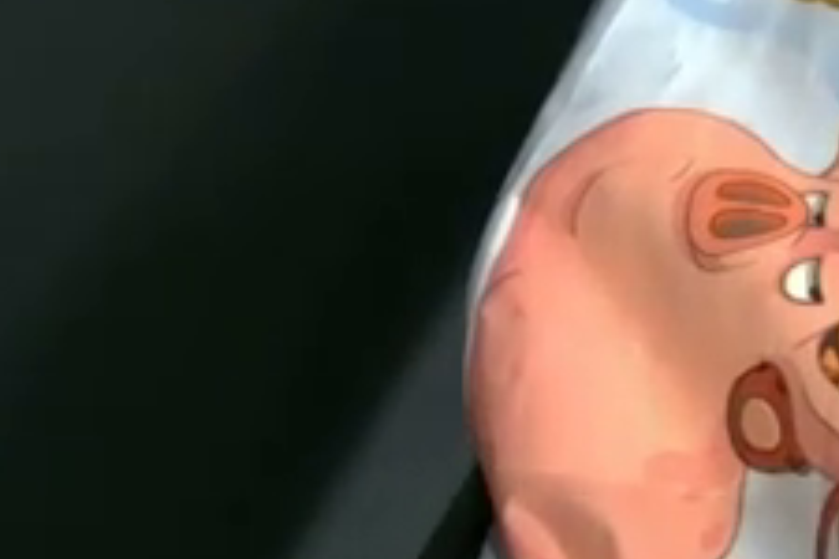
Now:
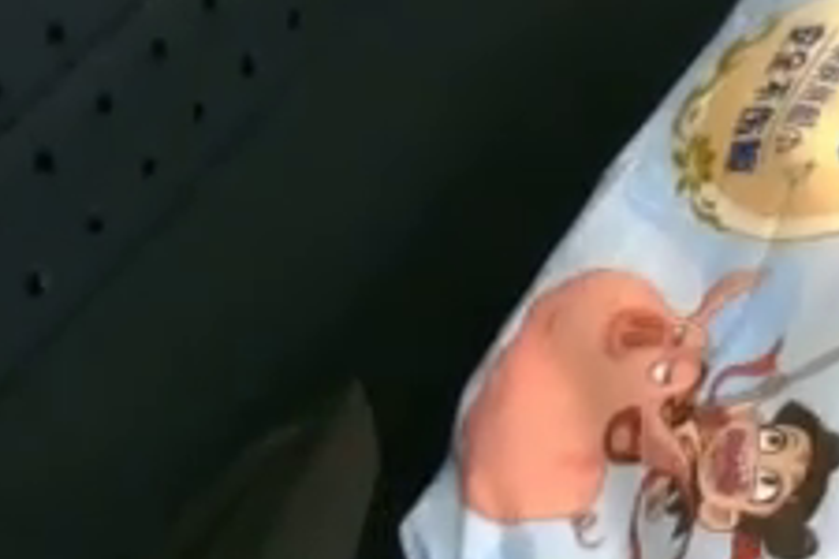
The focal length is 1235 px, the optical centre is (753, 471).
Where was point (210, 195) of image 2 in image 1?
out of view
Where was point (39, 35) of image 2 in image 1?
out of view
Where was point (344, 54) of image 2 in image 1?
out of view
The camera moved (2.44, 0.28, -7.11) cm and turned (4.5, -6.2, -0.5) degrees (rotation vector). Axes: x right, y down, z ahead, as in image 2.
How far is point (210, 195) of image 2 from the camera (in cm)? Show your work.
Match in image 1: out of view, so can't triangulate
Estimated depth ≈ 38.5 cm
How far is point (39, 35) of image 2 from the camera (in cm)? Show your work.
Match in image 1: out of view, so can't triangulate
Estimated depth ≈ 34.3 cm
